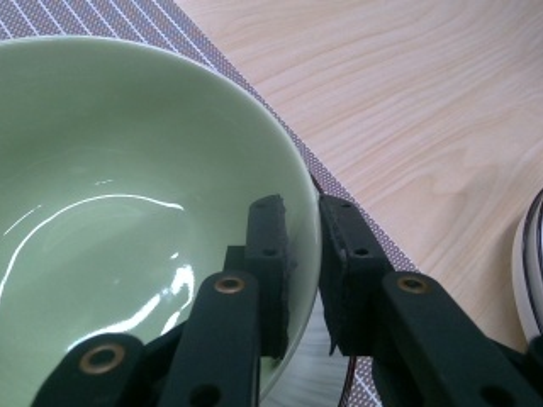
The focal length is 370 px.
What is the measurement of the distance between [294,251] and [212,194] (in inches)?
2.44

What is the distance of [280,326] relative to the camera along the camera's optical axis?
0.244ft

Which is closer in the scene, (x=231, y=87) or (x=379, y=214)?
(x=231, y=87)

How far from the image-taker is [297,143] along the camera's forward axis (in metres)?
0.212

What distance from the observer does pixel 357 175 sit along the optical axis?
0.691 ft

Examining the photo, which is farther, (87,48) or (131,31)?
(131,31)

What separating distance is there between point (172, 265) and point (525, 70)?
1.095 feet

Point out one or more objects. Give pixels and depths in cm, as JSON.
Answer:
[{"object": "pale green bowl", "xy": [75, 211], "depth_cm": 14.6}]

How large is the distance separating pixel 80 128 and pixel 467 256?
0.196m

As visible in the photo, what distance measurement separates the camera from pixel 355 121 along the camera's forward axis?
232 mm

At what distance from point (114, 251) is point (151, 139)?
0.047 metres

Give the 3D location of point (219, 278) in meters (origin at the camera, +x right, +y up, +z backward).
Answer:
(-0.010, -0.014, -0.069)

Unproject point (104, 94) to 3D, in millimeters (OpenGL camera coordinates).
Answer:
(-51, 34, -111)

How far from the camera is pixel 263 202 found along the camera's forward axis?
3.84 inches

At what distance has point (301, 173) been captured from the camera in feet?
0.314

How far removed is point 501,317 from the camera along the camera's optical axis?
0.615 feet

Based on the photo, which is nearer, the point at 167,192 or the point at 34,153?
the point at 34,153

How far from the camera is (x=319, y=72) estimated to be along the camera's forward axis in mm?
247
